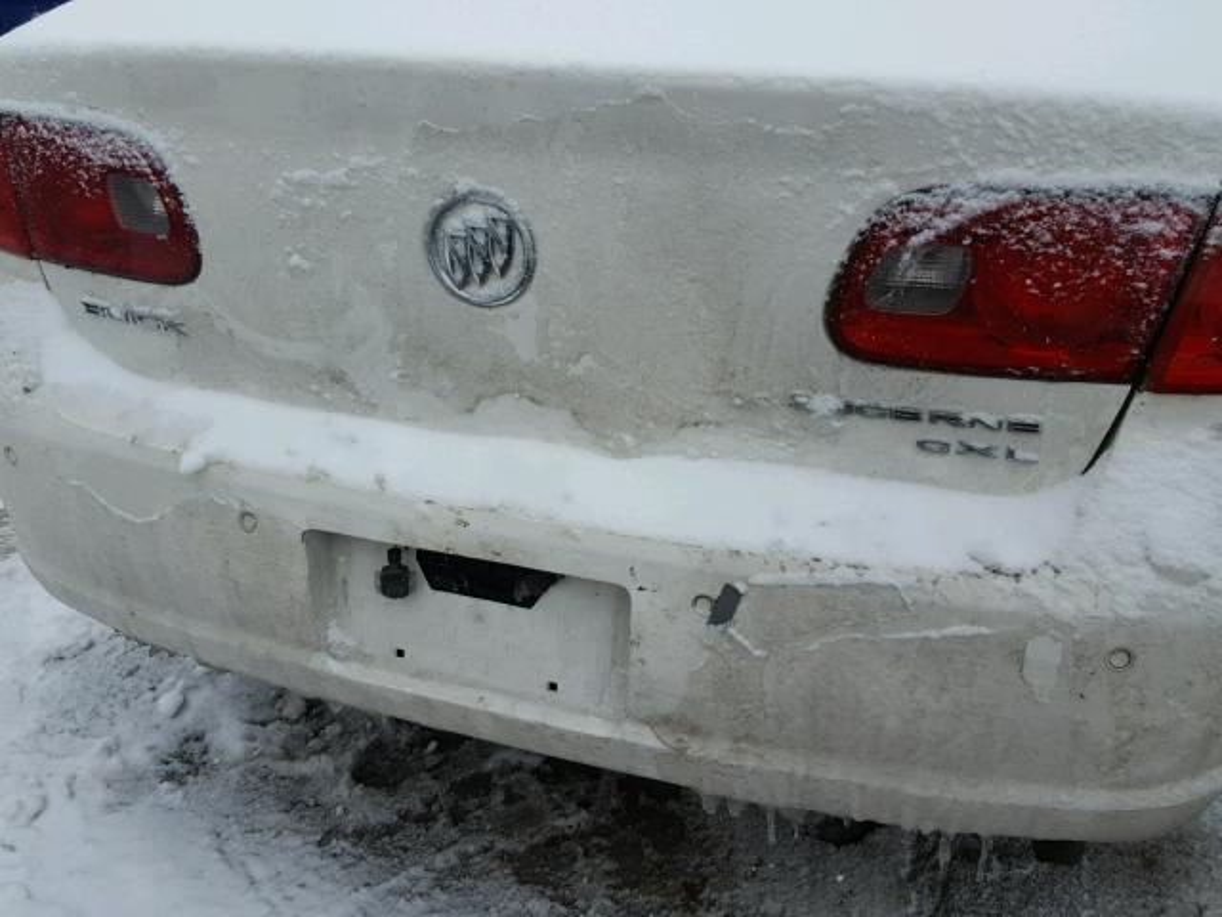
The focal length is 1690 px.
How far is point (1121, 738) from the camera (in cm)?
169.4
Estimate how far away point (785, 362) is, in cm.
169.2
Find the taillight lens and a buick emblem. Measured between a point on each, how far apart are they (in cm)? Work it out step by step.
Taillight lens: at (1014, 279), depth ≈ 161.8 cm
Buick emblem: at (482, 249), depth ≈ 173.4 cm
Gap in the image plane ≈ 52.1 cm
Depth gap = 173.4 - 161.8 = 11.6 cm
Total distance = √(gap in the image plane² + depth gap²) = √(52.1² + 11.6²) = 53.4 cm
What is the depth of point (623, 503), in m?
1.750
